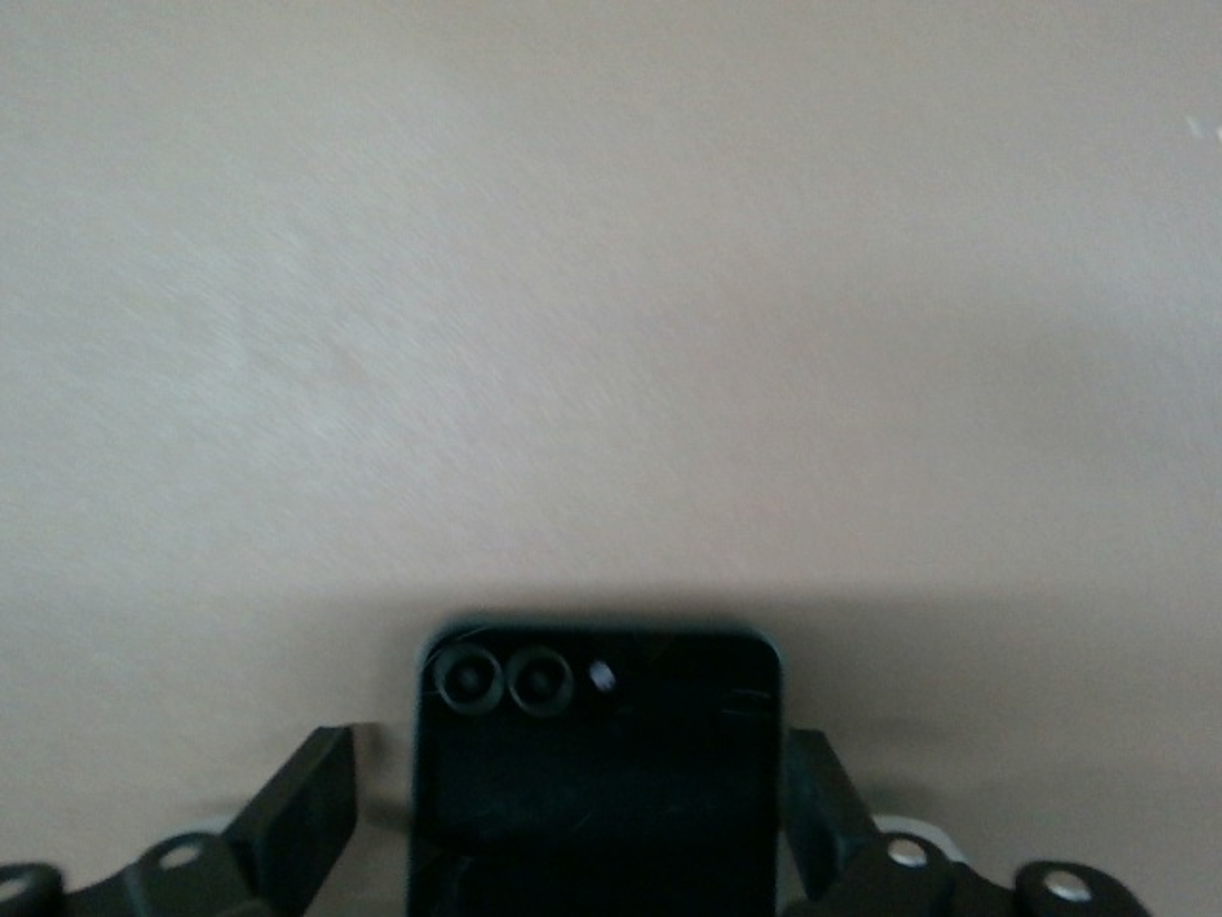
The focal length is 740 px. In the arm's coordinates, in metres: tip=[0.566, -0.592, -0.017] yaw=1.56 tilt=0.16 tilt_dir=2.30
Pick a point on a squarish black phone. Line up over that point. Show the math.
Squarish black phone: at (596, 767)
Going straight down, the gripper lands at: (570, 746)
Error right in the picture ≈ 0.005 m
Error up in the picture ≈ 0.002 m
Picture right, in the arm's axes = (cos(yaw), sin(yaw)) = (cos(1.56), sin(1.56)) = (0.011, 1.000)
Picture up, in the arm's axes = (-sin(yaw), cos(yaw)) = (-1.000, 0.011)
Move = error right · picture right + error up · picture up = 0.005 · (0.011, 1.000) + 0.002 · (-1.000, 0.011) = (-0.002, 0.005) m
Goal = tip + move = (0.566, -0.592) + (-0.002, 0.005) = (0.564, -0.587) m
Length of the move = √((-0.002)² + 0.005²) = 0.005 m
Lined up before the move (within 0.02 m)? 0.005 < 0.02, so yes
